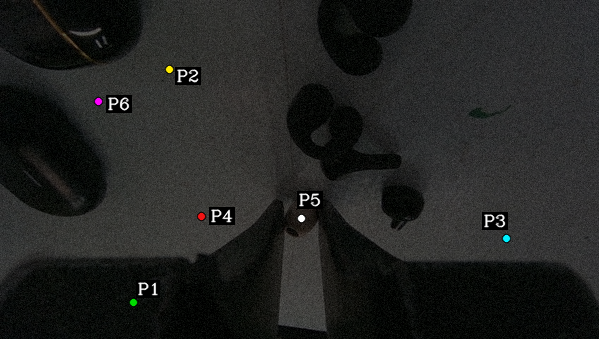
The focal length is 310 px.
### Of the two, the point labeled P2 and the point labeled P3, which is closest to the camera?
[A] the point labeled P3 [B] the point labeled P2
[B] the point labeled P2

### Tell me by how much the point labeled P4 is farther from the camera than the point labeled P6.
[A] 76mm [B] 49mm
[B] 49mm

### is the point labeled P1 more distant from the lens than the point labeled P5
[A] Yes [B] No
[B] No

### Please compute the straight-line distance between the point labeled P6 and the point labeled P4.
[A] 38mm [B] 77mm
[B] 77mm

